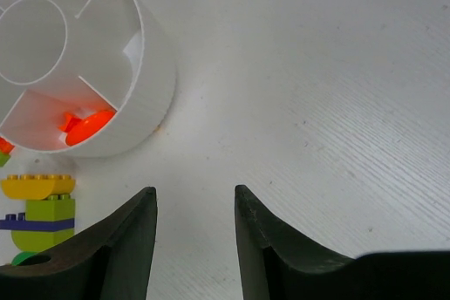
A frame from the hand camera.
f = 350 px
The way the round white divided dish near (69, 44) must go, vertically in the frame, to land at the small green brick near (57, 207) is down.
To reach the horizontal middle of the picture, the small green brick near (57, 207) must slide right.
Increasing the gripper's distance from the round white divided dish near (69, 44) requires a lateral move to the right.
